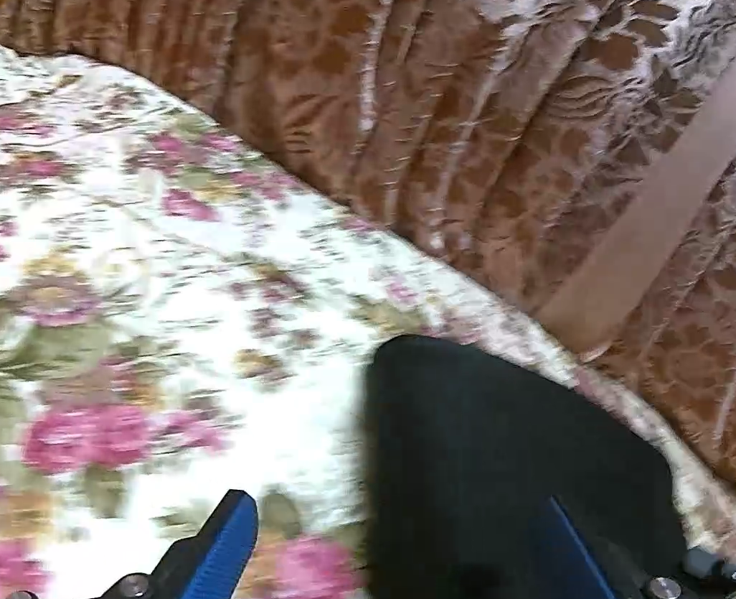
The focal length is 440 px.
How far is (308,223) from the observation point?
0.462 meters

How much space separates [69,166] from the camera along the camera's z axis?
319 millimetres

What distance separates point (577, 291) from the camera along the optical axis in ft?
1.955

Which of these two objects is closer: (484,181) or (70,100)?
(70,100)

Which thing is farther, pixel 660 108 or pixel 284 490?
pixel 660 108

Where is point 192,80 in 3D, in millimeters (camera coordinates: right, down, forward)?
(-244, -312, 526)

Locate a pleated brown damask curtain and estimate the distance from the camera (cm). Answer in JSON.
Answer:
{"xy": [473, 54], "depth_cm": 46.9}

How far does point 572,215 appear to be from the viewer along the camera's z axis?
61.2cm

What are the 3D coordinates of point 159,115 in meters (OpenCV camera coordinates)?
(-0.261, -0.241, 0.477)

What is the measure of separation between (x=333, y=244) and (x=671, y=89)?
1.800 ft

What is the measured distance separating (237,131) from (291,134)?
0.084 meters

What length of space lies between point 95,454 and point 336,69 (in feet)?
1.602

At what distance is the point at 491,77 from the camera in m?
0.487

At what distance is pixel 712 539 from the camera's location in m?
0.448

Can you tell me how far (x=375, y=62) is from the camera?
49.1cm

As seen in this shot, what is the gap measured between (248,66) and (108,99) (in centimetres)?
18.8

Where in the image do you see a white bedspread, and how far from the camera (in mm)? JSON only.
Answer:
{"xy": [65, 219], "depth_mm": 270}

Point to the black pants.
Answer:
(503, 521)

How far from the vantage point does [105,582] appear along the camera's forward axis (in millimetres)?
109

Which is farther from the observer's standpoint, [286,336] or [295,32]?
[295,32]
